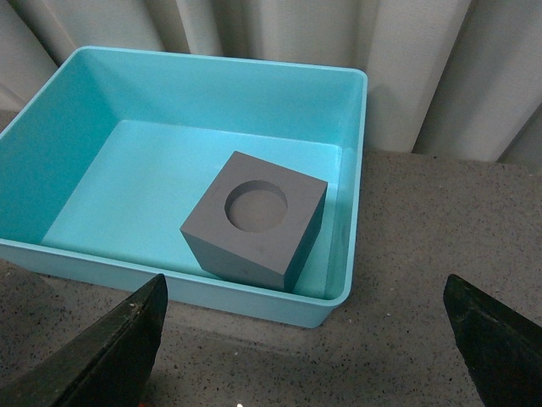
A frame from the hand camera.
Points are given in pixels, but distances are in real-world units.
Measure the straight-line distance from the point at x=372, y=197 to the point at x=129, y=322. -> Just about 324 millimetres.
Any idea how far the point at x=111, y=248 is from the point at x=223, y=142? -> Just about 177 millimetres.
Is the point at x=129, y=322 further away from the camera than the point at x=483, y=94? -> no
